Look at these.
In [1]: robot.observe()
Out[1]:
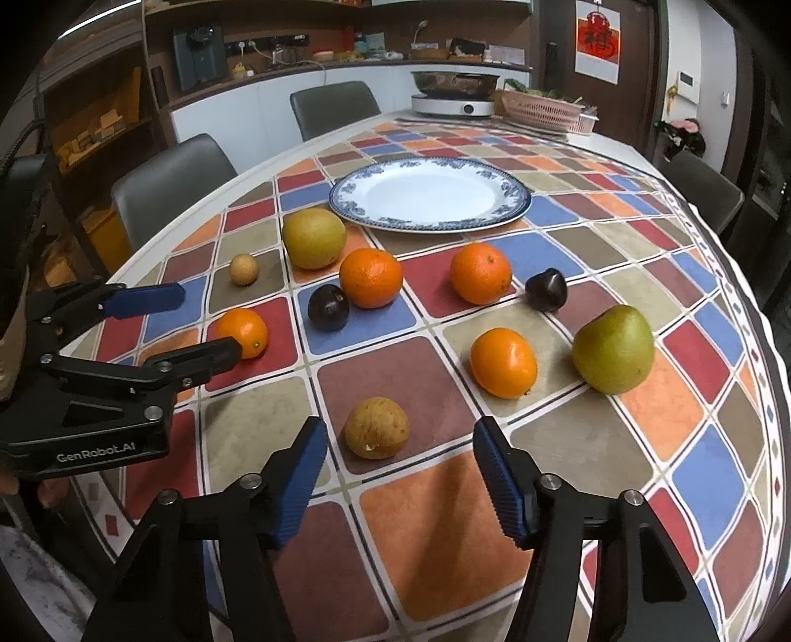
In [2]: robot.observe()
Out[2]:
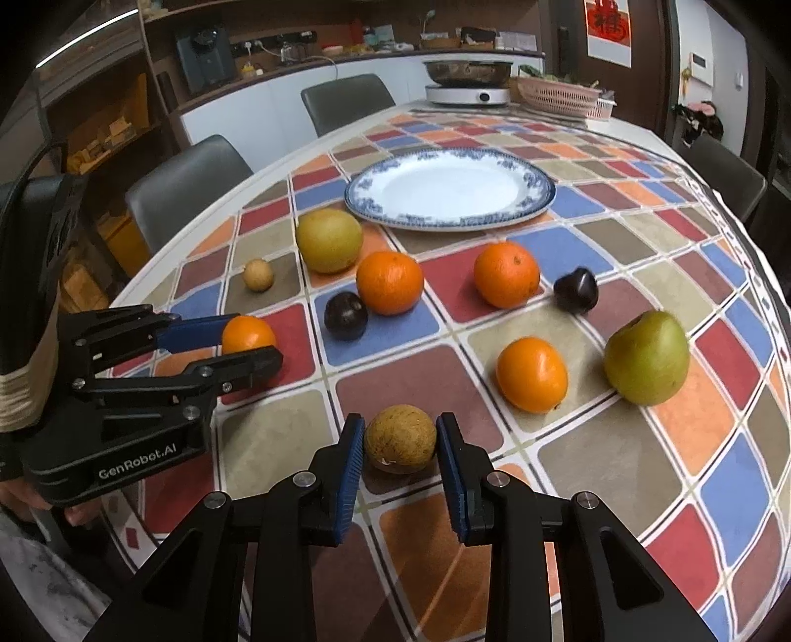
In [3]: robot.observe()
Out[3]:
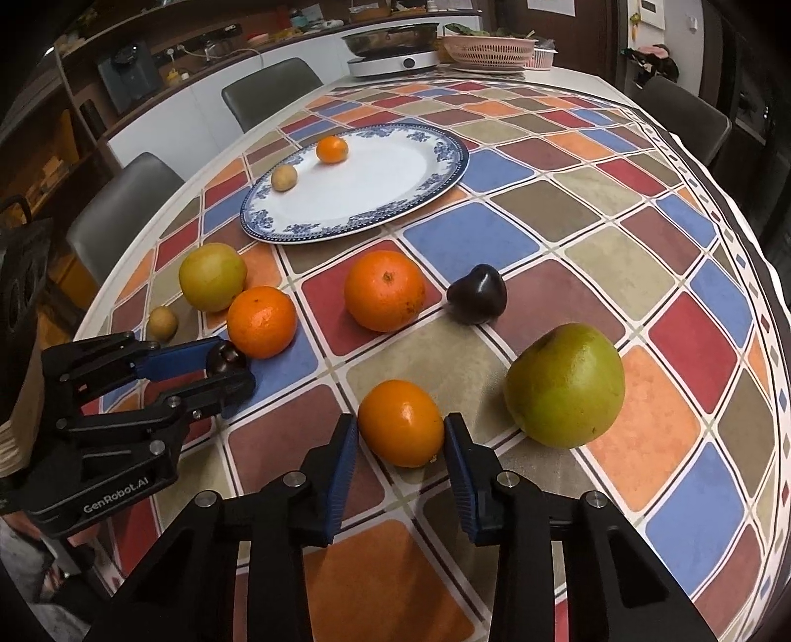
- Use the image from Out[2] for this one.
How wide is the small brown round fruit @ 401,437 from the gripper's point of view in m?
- 0.027 meters
